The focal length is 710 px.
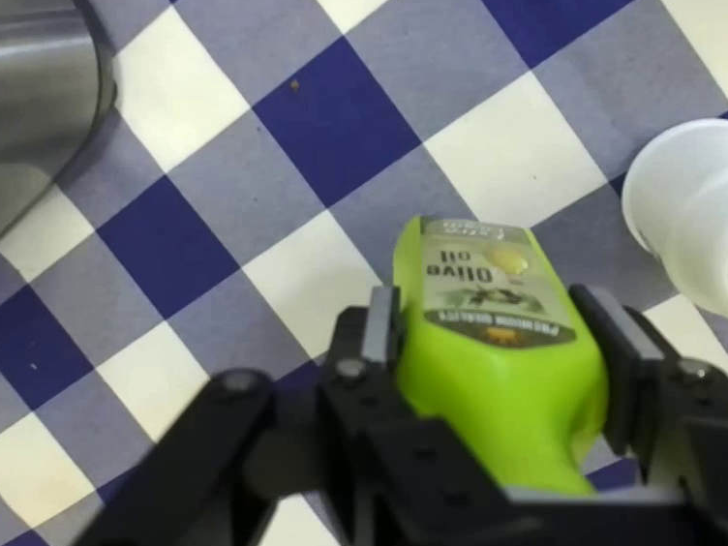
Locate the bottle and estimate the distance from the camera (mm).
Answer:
[500, 377], 135 mm

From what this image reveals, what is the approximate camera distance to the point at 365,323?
14.8 cm

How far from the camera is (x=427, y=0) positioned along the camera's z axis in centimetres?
22.1

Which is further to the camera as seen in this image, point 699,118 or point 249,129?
point 249,129

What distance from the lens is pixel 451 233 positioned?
0.191 metres

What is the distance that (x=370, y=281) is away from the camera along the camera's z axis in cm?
25.5

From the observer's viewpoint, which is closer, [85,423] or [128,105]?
[128,105]

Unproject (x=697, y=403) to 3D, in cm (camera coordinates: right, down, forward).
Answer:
(5.5, 2.2, 12.0)

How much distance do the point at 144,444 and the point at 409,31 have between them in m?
0.198

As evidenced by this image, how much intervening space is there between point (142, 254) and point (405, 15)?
0.433 feet

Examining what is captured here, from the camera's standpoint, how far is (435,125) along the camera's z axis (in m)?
0.233

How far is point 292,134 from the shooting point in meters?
0.244

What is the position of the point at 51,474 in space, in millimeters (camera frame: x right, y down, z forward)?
(-138, 89, 315)

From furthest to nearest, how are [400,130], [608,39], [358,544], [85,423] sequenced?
[85,423] → [400,130] → [608,39] → [358,544]

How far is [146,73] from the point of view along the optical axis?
0.248m

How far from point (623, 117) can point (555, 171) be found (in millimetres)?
26

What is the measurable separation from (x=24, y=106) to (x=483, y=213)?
0.481ft

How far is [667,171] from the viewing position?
0.646ft
